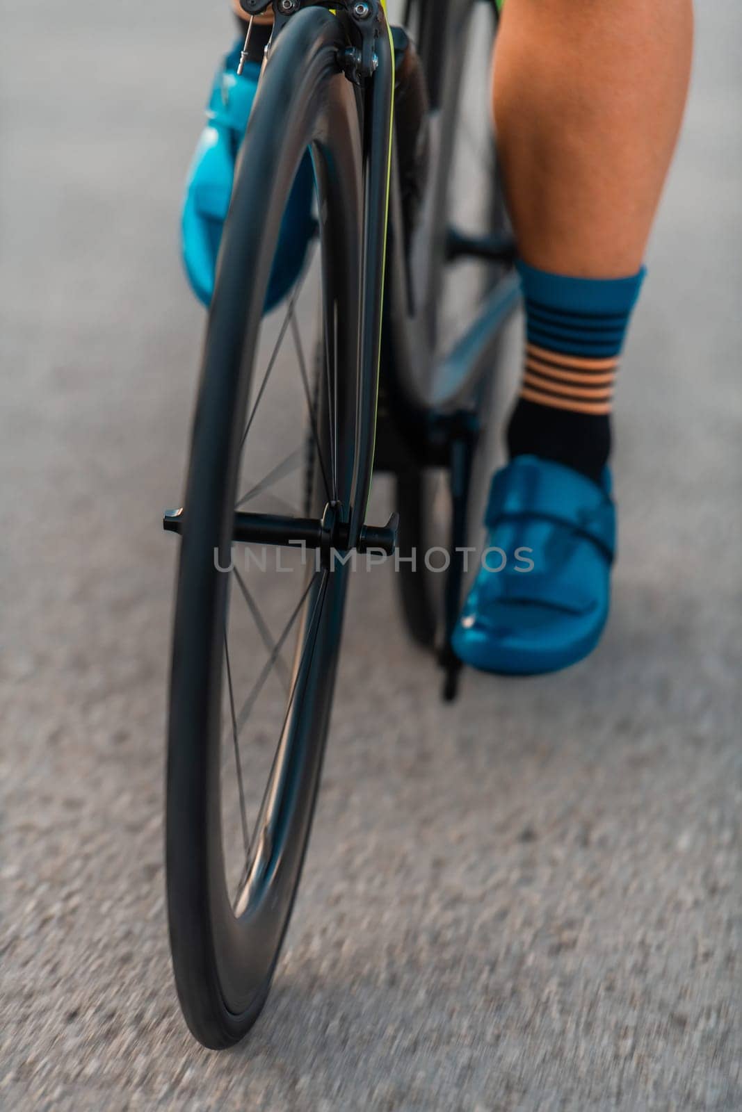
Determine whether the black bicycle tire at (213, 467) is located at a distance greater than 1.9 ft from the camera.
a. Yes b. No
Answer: a
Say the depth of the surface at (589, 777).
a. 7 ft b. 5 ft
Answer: b
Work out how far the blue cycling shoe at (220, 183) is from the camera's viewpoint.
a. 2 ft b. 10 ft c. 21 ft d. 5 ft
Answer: d
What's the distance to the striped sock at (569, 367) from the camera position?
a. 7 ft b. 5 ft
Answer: b
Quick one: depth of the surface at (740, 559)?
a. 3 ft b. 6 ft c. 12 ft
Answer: b
